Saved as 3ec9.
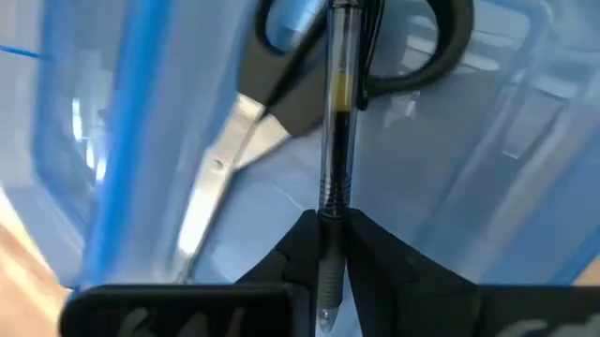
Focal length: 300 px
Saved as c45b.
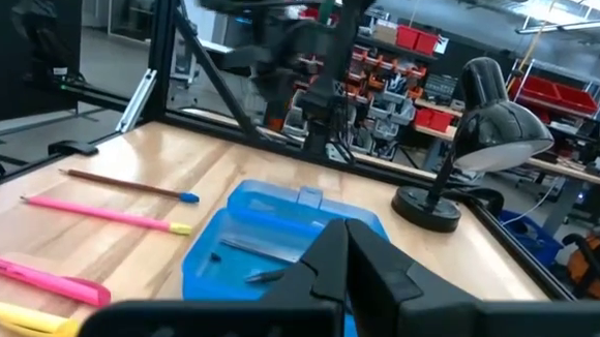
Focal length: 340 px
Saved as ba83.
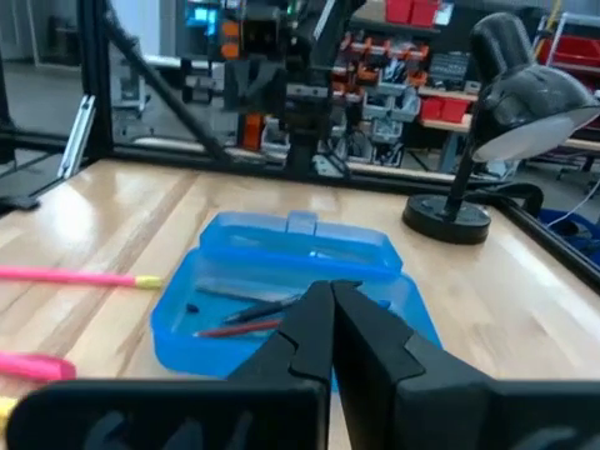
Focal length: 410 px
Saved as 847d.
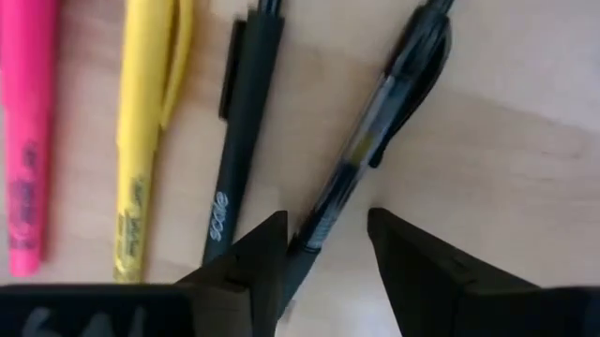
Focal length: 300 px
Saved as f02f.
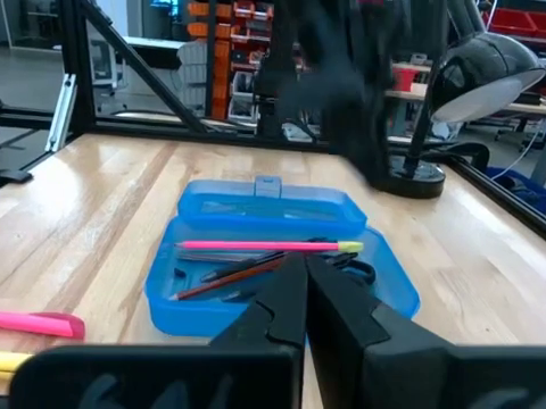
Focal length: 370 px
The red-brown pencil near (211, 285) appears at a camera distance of 12.7in.
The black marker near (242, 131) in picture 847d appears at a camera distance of 3.6in.
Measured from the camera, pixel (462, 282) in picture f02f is 15.1in away.
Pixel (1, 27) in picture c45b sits 83.9in from the camera.
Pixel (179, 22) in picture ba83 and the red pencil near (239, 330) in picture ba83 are 176.7in apart.
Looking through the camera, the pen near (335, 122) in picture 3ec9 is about 3.4in away.
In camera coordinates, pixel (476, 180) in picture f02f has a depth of 25.7in.
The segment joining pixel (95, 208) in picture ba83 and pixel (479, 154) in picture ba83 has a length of 18.6in.
